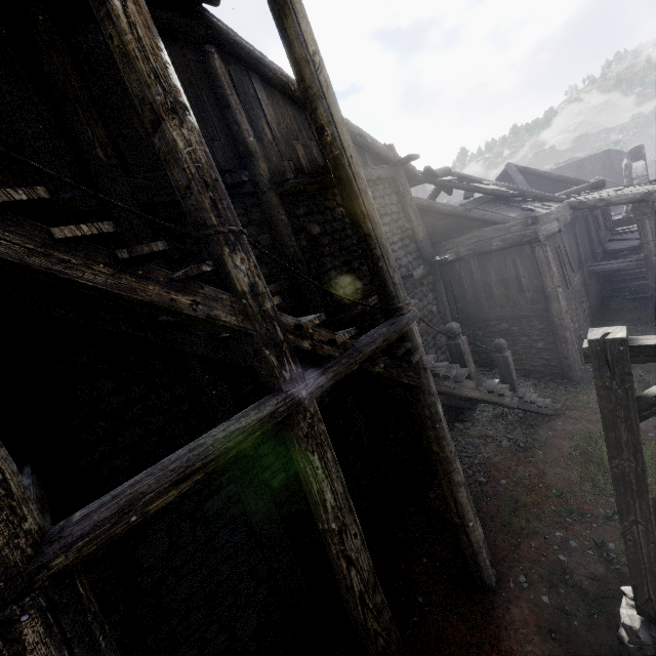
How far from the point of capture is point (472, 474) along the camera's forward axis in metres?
8.17

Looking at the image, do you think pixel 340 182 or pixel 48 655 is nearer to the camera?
pixel 48 655

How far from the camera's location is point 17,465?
3.34 m

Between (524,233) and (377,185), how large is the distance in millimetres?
5381

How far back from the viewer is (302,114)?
23.2 feet

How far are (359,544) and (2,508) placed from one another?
314 cm

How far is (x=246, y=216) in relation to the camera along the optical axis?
5.82 meters

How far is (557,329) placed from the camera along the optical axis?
10555mm

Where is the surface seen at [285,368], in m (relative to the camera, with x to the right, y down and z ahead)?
(-0.43, 0.41, 3.28)

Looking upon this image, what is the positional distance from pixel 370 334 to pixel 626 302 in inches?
642

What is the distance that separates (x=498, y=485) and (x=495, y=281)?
6.82m

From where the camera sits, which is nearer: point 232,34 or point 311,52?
point 311,52

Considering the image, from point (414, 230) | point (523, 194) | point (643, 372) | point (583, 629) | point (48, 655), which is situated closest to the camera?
point (48, 655)

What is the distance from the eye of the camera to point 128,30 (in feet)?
8.75

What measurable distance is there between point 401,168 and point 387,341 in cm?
668

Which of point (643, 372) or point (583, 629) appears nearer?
point (583, 629)

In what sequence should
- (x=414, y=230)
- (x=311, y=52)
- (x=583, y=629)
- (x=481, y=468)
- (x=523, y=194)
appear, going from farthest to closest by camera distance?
(x=523, y=194) > (x=414, y=230) > (x=481, y=468) > (x=583, y=629) > (x=311, y=52)

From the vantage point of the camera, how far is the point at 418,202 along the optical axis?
12.5 metres

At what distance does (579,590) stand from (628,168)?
40.4 meters

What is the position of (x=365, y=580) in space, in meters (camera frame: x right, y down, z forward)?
(0.42, 2.81, 3.65)

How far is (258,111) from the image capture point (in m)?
6.27

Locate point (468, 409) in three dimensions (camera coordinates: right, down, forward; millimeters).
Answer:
(4485, 2593, 10438)

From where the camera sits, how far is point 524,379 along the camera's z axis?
11.4 metres
